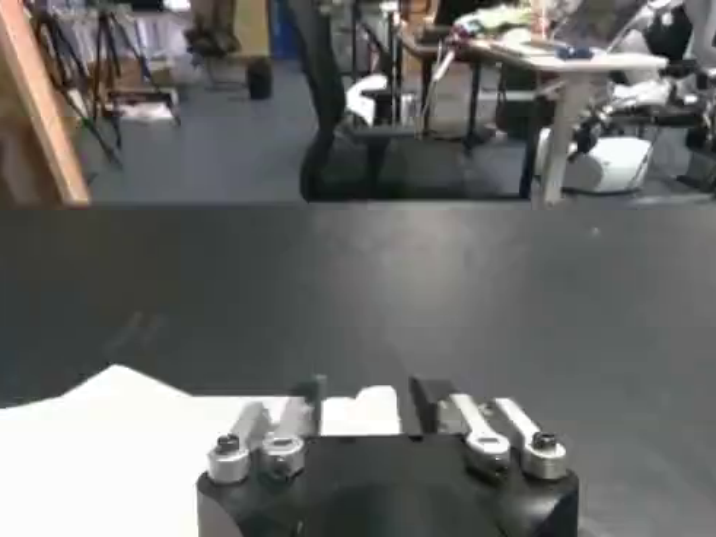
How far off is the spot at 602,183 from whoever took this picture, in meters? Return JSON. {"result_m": 2.57}
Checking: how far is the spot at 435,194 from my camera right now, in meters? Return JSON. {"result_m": 1.53}
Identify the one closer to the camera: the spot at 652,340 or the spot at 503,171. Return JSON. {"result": "spot at 652,340"}
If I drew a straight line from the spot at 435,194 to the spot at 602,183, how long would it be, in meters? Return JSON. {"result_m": 1.51}
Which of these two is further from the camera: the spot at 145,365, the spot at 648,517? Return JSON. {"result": "spot at 145,365"}
